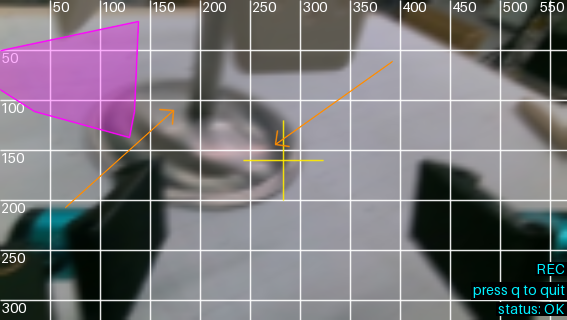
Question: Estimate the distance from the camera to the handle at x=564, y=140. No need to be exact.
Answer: Close to 40 cm.

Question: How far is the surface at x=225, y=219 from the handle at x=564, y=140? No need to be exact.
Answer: Around 38 cm.

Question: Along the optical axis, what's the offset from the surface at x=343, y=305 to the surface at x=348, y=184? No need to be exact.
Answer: About 8 cm further away.

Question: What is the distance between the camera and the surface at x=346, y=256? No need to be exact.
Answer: It's roughly 21 cm from the lens.

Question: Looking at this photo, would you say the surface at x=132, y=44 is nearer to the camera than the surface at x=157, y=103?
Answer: No

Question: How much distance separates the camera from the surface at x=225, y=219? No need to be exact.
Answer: Maybe 20 cm.

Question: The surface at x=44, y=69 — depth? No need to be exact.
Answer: It's roughly 27 cm from the lens.

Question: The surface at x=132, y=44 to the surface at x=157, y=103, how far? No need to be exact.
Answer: Roughly 11 cm in a straight line.

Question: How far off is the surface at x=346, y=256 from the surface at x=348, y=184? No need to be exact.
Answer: Somewhere around 6 cm.

